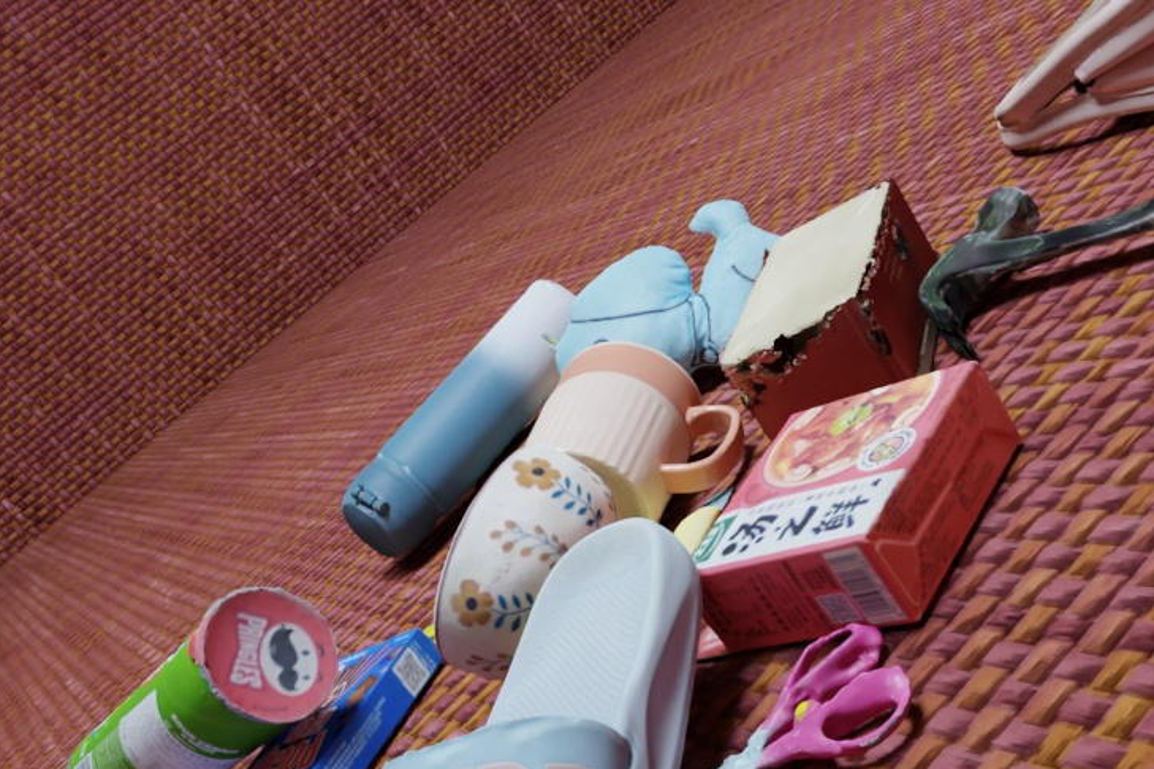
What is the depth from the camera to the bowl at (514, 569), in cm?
67.3
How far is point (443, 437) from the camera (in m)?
0.966
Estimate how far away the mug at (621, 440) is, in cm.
76.5
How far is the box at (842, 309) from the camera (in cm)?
74.8
